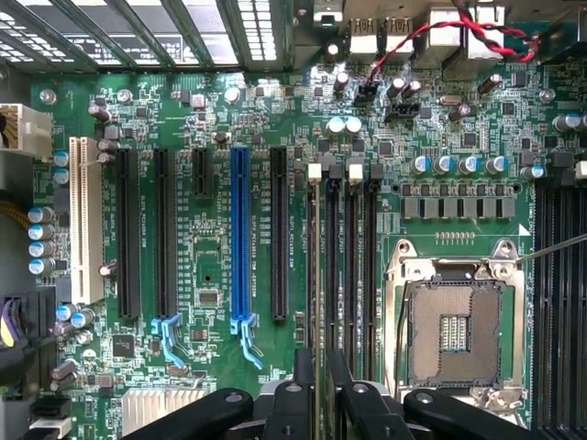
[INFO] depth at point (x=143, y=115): 20 centimetres
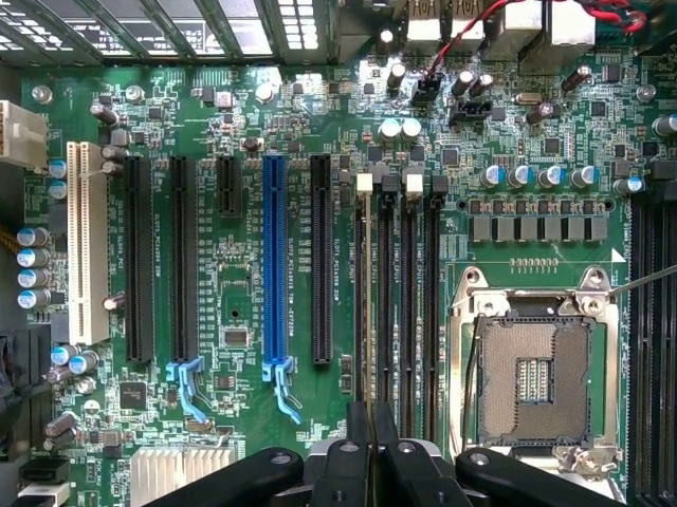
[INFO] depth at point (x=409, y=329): 19 centimetres
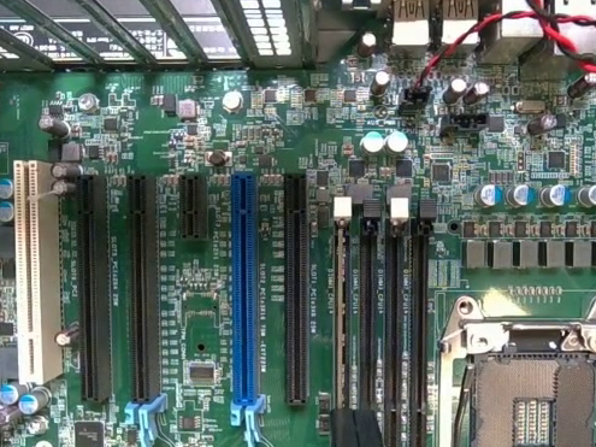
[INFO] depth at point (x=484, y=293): 19 centimetres
